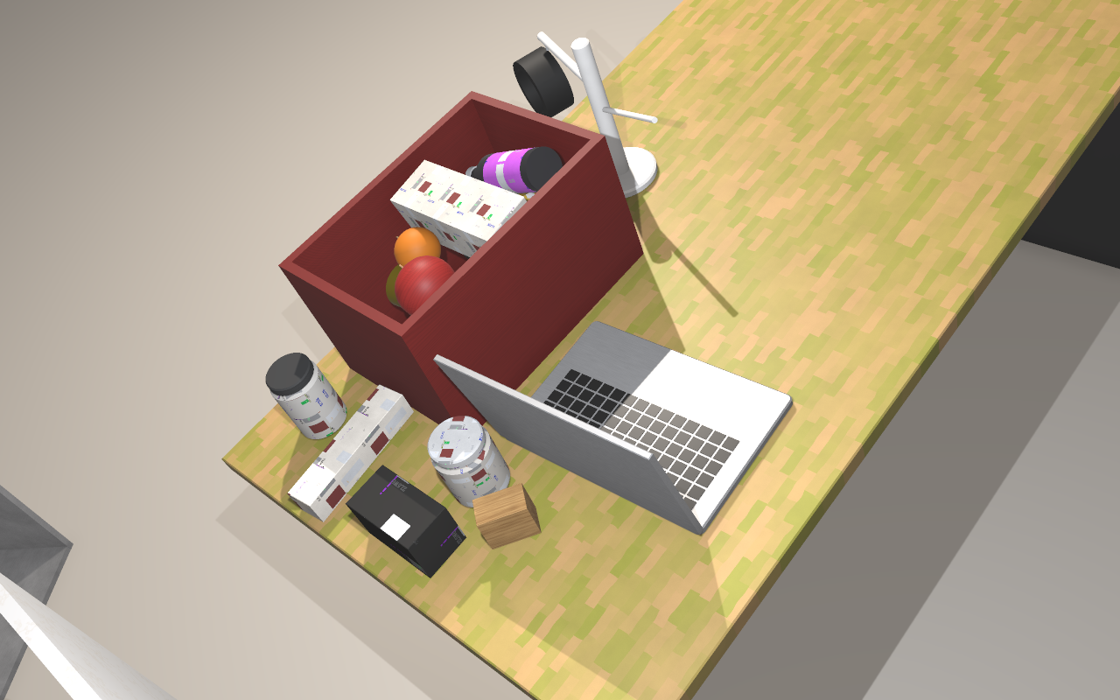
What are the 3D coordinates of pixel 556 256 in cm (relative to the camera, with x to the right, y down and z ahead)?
(-0.4, -12.2, 140.7)

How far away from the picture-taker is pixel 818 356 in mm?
1338

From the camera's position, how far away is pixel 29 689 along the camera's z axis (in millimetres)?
2368

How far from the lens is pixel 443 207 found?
141.5cm

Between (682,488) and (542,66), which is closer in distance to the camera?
(682,488)

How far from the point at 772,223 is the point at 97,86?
11.354 ft

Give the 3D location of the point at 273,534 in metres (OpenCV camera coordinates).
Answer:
(-0.654, 0.420, 2.448)

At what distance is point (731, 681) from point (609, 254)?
877mm

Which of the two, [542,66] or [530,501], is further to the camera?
[542,66]

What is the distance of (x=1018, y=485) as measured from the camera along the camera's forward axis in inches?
78.65

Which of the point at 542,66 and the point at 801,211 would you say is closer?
the point at 801,211

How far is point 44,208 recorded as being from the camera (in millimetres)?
3669

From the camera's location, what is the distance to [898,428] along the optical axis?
214.9cm

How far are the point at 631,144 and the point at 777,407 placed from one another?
1.952 ft

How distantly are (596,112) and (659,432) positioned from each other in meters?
0.52

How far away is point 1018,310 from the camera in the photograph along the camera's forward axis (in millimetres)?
2246

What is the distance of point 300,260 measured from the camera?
1.42 meters
